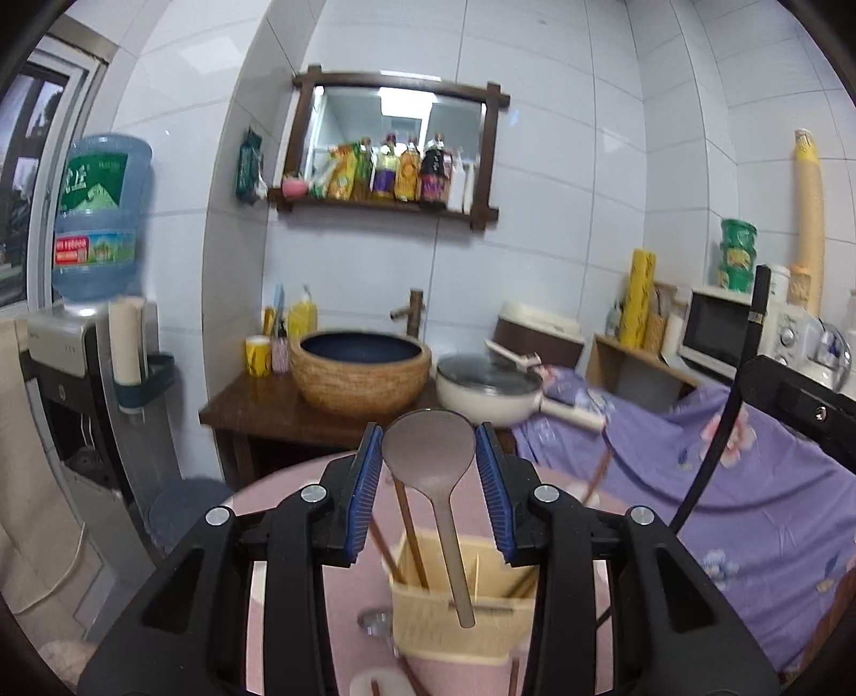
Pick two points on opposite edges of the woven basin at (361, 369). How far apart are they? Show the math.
Physical size ≈ 35.1 cm
Edges: (290, 370), (428, 379)
Size in the image = √((428 − 290)² + (379 − 370)²) = 138 px
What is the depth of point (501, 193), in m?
1.06
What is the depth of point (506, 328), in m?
1.00
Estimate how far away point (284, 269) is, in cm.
104.9
